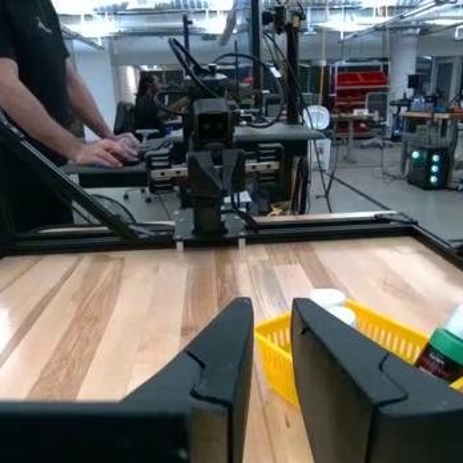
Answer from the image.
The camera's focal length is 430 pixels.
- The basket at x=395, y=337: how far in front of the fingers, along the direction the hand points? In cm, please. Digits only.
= 22.6
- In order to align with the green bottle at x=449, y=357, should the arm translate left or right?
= right
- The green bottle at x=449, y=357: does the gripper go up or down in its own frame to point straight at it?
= down
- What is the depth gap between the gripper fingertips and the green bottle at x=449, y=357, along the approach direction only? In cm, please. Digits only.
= 16.1
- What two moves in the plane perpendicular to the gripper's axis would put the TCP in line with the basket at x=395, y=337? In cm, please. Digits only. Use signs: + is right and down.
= 13.2, 15.4
